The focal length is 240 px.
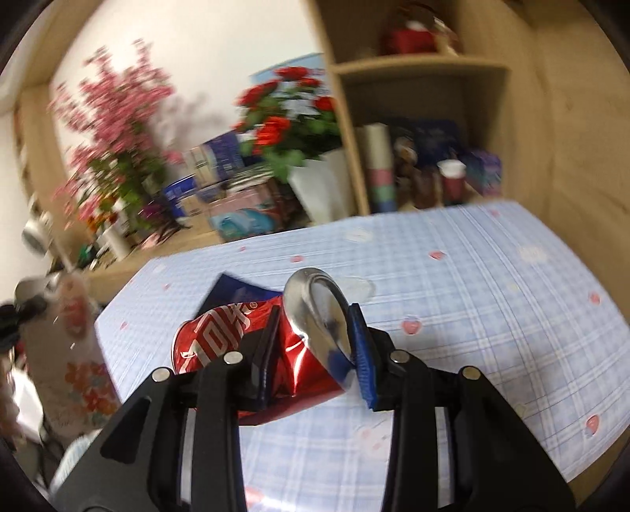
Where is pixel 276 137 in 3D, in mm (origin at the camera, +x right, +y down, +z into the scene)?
(-78, -229, 442)

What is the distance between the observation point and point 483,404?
50 mm

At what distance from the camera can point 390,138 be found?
62.9 cm

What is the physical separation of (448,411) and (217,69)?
1107 mm

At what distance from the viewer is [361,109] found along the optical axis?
703 millimetres

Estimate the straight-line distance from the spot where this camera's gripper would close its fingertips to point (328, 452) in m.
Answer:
0.16

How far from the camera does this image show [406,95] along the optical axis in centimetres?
64.2

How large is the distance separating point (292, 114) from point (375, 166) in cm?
25.1

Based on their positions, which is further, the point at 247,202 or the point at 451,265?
the point at 247,202

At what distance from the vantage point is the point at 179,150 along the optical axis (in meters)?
0.93

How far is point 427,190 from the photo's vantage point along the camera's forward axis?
1.853 feet

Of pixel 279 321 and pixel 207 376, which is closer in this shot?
pixel 207 376

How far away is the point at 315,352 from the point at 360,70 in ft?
1.68

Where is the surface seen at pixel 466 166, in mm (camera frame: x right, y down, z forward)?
(470, -269, 615)

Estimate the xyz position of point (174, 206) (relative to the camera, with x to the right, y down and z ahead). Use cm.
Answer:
(-66.1, -21.5, 98.8)

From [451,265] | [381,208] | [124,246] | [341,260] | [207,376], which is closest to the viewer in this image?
[207,376]

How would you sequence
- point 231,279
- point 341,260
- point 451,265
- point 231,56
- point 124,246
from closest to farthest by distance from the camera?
point 231,279, point 451,265, point 341,260, point 231,56, point 124,246

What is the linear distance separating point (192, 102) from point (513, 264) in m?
1.19

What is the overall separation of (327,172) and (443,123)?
460mm

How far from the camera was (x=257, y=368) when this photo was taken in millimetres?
70

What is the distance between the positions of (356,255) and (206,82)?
924mm

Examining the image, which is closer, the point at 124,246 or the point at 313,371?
the point at 313,371

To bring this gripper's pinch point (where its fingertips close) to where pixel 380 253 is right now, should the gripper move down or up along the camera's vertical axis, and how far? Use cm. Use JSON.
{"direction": "up", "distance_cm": 3.5}

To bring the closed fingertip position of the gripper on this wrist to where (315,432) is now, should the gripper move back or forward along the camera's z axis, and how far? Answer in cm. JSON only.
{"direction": "forward", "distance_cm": 6.6}

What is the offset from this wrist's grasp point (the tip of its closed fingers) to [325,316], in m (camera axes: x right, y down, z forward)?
(0.003, -0.009, -0.029)

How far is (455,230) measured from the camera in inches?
16.73

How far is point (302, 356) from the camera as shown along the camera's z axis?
0.269ft
